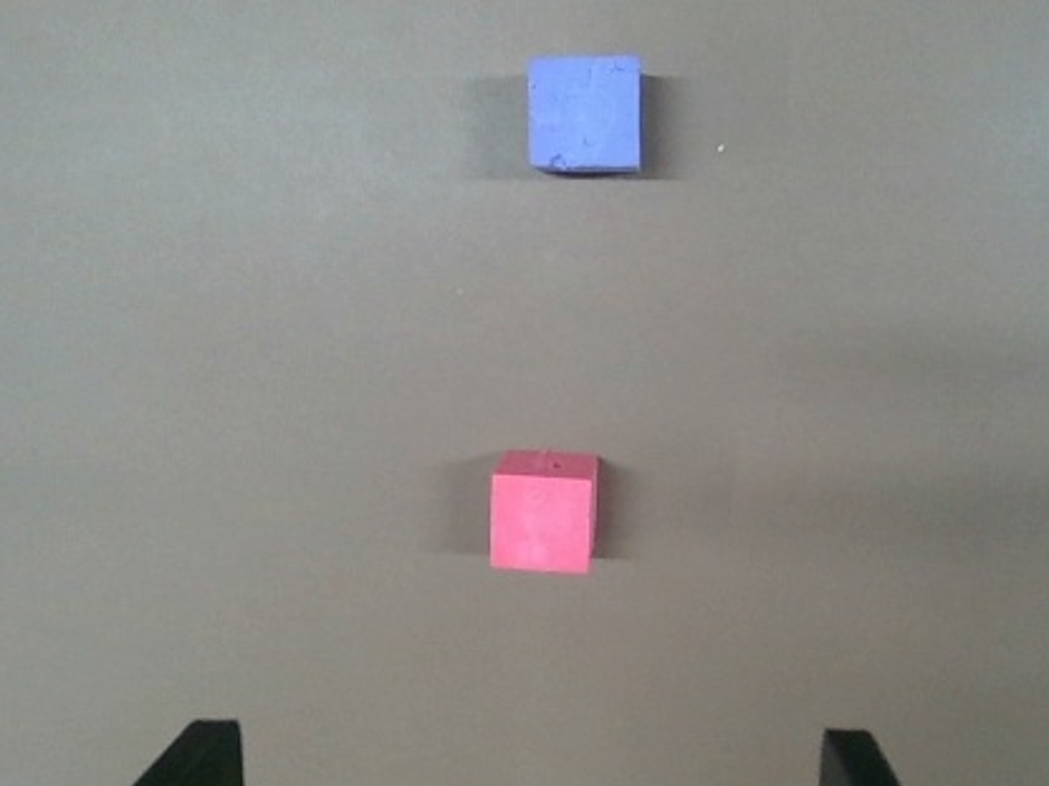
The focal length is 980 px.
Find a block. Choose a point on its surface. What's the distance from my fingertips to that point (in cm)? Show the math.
Where the fingertips would meet: at (532, 785), depth ≈ 16.4 cm
Block: at (582, 94), depth ≈ 53.5 cm
Forward = object depth − fingertip depth = 53.5 − 16.4 = 37.1 cm
Right of the fingertips ≈ 0.4 cm
Down from the fingertips ≈ -23.8 cm
Total distance = √(forward² + right² + down²) = √(37.1² + 0.4² + (-23.8)²) = 44.1 cm
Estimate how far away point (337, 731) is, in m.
0.68
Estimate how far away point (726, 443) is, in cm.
62.8
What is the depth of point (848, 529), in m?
0.64
